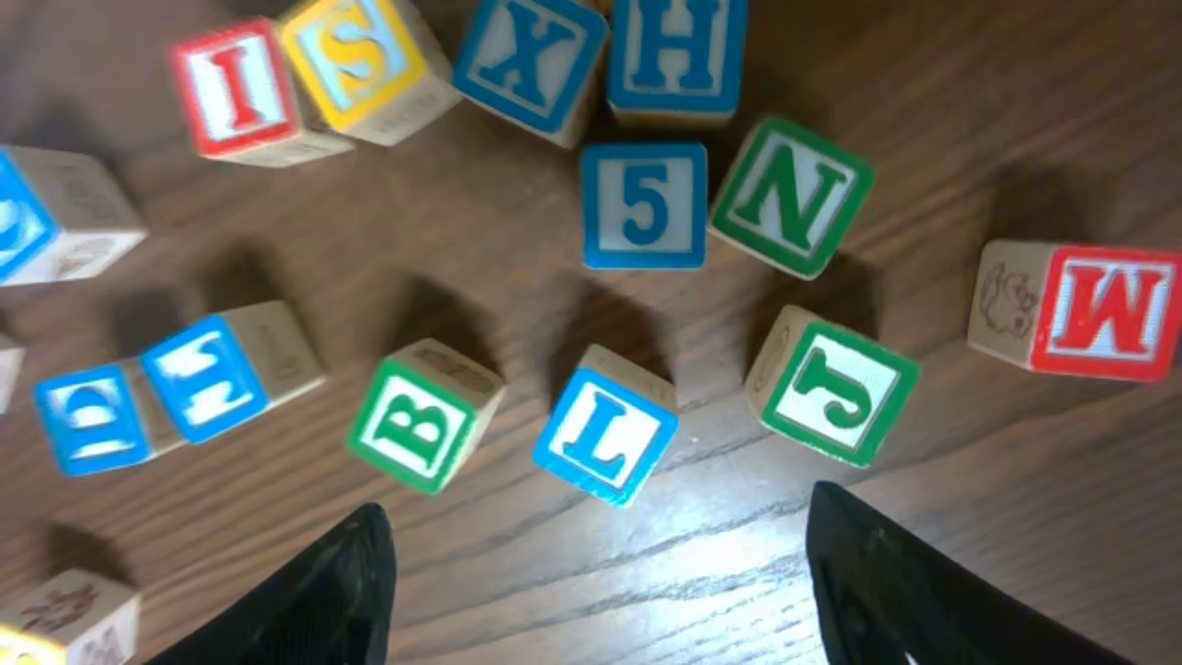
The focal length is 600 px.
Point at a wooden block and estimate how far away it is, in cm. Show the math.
Location: (433, 399)
Endpoints: (394, 475), (455, 353)
Span in the image = √((455 - 394)² + (475 - 353)²) = 136 px
True span ≈ 3.9 cm
Distance from the camera = focal length · true span / span in the image = 600 · 3.9 / 136 = 17.2 cm
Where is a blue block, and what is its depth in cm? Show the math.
Location: (647, 196)
Endpoints: (584, 205), (708, 205)
Span in the image = 708 - 584 = 124 px
True span ≈ 3.0 cm
Distance from the camera = focal length · true span / span in the image = 600 · 3.0 / 124 = 14.5 cm
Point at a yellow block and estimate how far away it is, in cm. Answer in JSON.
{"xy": [359, 61], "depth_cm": 14.9}
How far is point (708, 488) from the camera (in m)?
0.188
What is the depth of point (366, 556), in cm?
8.3
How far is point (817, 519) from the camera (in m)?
0.091
